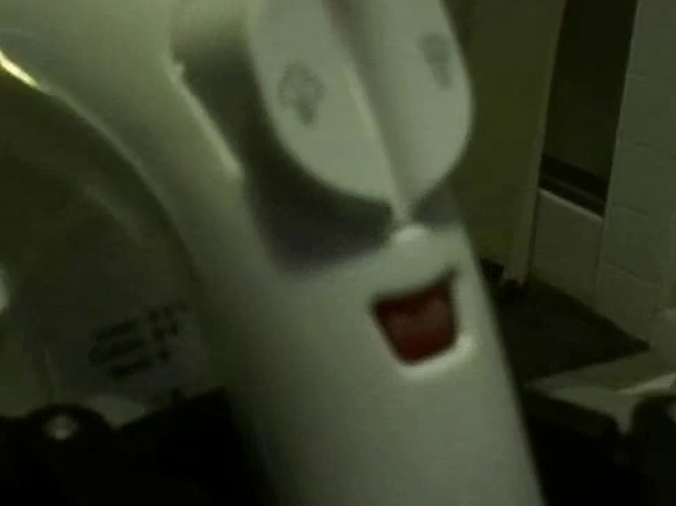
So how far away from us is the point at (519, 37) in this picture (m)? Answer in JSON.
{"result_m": 1.79}
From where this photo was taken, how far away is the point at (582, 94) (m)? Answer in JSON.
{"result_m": 1.81}
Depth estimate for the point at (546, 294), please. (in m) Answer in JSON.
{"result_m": 1.91}
